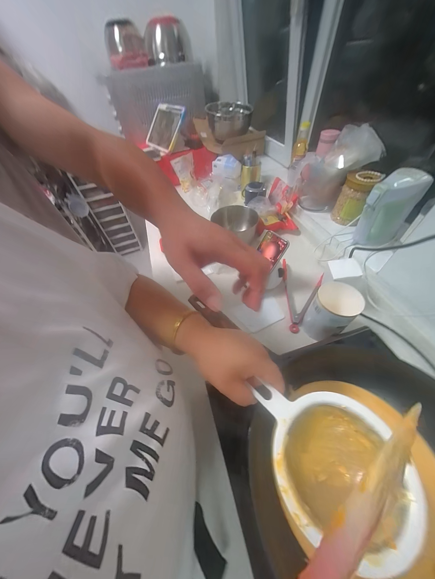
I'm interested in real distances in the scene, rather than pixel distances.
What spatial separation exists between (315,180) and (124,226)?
5.909ft

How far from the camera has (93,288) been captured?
0.23 metres

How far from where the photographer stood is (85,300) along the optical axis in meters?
0.21

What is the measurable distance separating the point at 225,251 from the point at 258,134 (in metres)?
1.20

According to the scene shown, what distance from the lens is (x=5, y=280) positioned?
0.16m

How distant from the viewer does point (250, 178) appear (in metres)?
0.95

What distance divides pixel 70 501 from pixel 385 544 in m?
0.27

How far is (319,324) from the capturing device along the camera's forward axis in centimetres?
44.8

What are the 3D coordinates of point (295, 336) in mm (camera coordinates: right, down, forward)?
(202, 122, 501)

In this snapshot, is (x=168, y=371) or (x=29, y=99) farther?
(x=29, y=99)

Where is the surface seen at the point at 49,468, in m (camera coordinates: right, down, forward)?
(-0.117, 0.126, 0.135)

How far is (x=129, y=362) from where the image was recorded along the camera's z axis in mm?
207

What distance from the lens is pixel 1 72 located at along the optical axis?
1.006 ft

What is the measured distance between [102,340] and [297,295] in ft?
1.70

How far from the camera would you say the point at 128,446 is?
0.563 feet

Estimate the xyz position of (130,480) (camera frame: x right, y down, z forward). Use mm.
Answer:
(-73, 160, 161)

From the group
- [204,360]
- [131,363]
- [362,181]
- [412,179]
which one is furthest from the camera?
[362,181]

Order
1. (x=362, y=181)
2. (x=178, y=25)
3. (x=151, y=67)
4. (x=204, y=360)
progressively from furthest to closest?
(x=151, y=67), (x=178, y=25), (x=362, y=181), (x=204, y=360)

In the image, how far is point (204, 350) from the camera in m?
0.24

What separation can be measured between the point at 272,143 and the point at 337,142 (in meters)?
0.54

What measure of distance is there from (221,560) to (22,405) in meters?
0.36

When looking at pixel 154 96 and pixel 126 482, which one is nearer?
pixel 126 482
